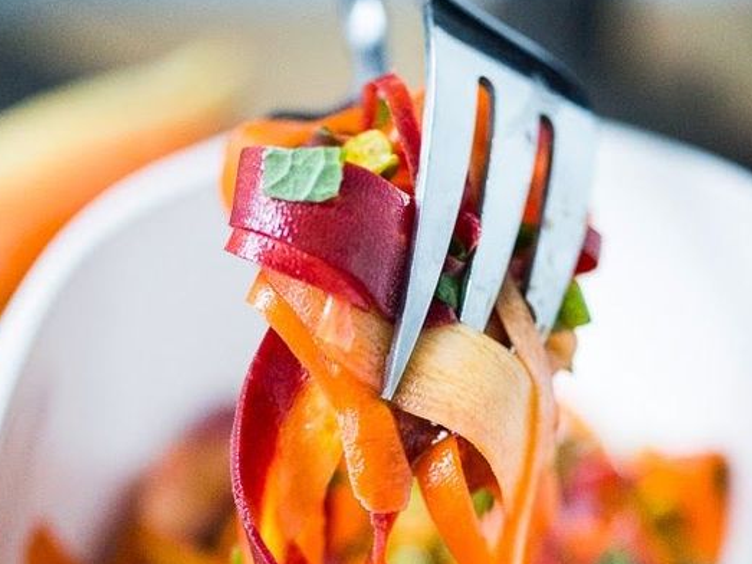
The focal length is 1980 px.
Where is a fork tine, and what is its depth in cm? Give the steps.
Location: (434, 187)
Edge pixels: (388, 397), (457, 43)
Size in pixels = √((457 - 388)² + (397 - 43)²) = 361 px
Real size ≈ 5.0 cm
Distance from the camera = focal length · real size / size in pixels = 1980 · 5.0 / 361 = 27.4 cm
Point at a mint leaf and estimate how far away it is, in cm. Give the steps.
Location: (301, 173)
Edge pixels: (262, 173), (341, 173)
Size in pixels = 341 - 262 = 79 px
Real size ≈ 1.0 cm
Distance from the camera = focal length · real size / size in pixels = 1980 · 1.0 / 79 = 25.1 cm
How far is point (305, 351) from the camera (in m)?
0.26
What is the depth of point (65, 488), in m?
0.33
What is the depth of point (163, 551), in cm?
34.0
